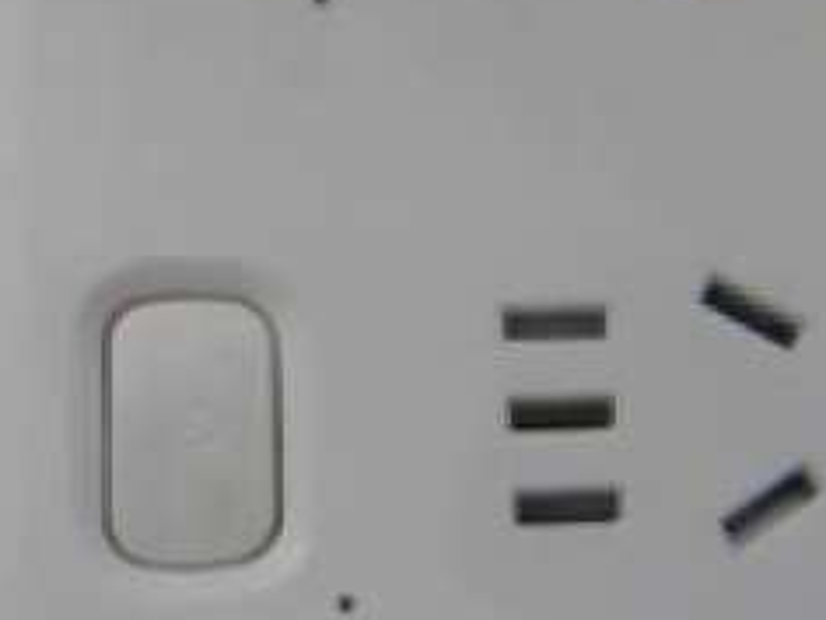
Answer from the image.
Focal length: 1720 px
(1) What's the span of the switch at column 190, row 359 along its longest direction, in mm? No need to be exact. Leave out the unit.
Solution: 17
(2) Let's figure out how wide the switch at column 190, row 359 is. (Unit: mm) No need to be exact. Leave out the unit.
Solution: 11
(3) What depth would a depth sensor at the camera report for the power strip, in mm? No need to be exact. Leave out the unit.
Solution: 112
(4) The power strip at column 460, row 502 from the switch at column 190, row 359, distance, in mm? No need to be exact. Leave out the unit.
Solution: 20
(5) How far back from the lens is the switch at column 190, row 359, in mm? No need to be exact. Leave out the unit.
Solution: 112
